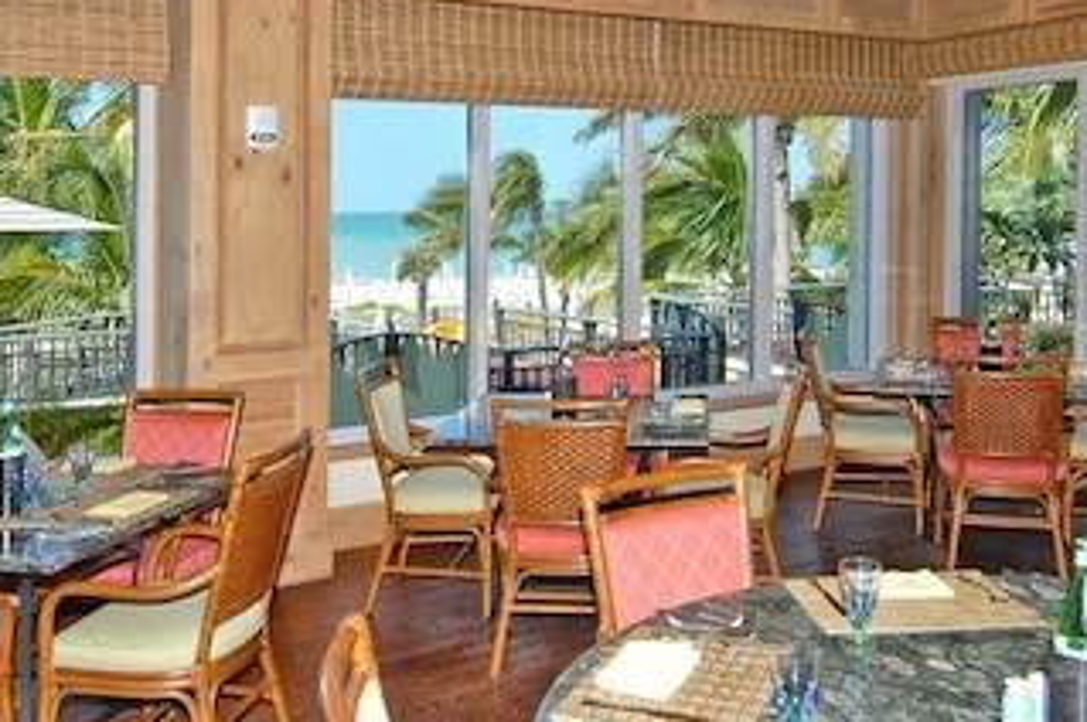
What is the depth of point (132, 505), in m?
3.29
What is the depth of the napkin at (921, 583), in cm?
238.5
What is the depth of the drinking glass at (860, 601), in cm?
212.5
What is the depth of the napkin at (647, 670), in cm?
194.3
